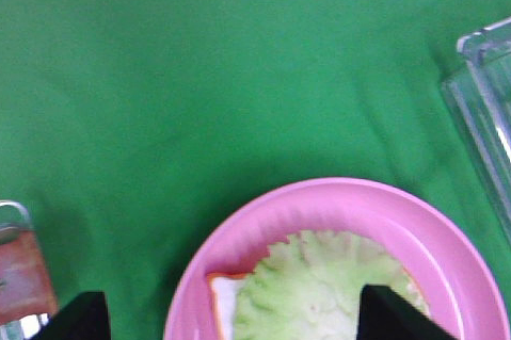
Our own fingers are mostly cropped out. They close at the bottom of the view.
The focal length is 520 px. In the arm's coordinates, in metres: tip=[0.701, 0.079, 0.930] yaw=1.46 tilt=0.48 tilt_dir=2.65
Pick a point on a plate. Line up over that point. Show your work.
Plate: pixel (444, 263)
Going straight down, the gripper lands at: (160, 263)
Error right in the picture ≈ 0.177 m
Error up in the picture ≈ 0.002 m
Picture right, in the arm's axes = (cos(yaw), sin(yaw)) = (cos(1.46), sin(1.46)) = (0.111, 0.994)
Picture up, in the arm's axes = (-sin(yaw), cos(yaw)) = (-0.994, 0.111)
Move = error right · picture right + error up · picture up = 0.177 · (0.111, 0.994) + 0.002 · (-0.994, 0.111) = (0.018, 0.176) m
Goal = tip + move = (0.701, 0.079) + (0.018, 0.176) = (0.719, 0.255) m
Distance to move = √(0.018² + 0.176²) = 0.177 m
Lined up before the move (within 0.02 m)? 0.177 ≥ 0.02, so no
